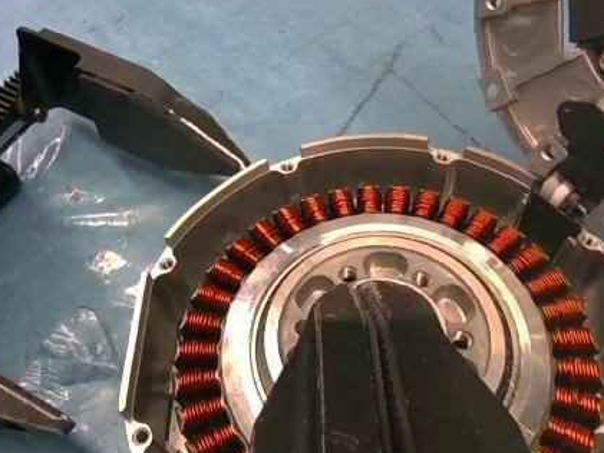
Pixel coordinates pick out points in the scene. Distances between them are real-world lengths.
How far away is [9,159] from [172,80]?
0.062m

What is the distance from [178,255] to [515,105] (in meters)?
0.078

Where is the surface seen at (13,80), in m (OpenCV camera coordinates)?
(-0.088, -0.044, 0.171)

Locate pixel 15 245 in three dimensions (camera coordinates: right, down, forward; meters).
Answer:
(-0.082, 0.006, 0.161)

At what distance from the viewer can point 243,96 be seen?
0.196m

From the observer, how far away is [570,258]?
11.3 centimetres

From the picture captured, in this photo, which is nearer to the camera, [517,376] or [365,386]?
[365,386]

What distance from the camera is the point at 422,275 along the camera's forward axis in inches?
4.39

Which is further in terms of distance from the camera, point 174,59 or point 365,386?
point 174,59

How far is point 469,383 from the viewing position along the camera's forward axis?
0.068 metres

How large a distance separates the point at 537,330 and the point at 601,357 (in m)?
0.014

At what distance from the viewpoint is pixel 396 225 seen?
0.116m

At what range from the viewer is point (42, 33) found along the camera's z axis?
0.525 ft

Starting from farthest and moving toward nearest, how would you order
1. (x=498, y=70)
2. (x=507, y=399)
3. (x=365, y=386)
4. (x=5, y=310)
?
(x=5, y=310) → (x=498, y=70) → (x=507, y=399) → (x=365, y=386)

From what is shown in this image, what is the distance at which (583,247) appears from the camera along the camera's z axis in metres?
0.111

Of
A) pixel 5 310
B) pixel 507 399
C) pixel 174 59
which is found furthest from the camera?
pixel 174 59

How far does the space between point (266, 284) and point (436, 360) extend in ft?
0.156

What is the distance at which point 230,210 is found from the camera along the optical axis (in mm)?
121

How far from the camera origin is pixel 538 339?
10.3 cm

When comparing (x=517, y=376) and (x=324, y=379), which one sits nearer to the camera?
(x=324, y=379)

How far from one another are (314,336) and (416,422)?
22mm

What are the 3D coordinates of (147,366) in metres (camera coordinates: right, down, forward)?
(-0.029, 0.026, 0.105)

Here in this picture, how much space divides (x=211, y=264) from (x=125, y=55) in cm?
13.4
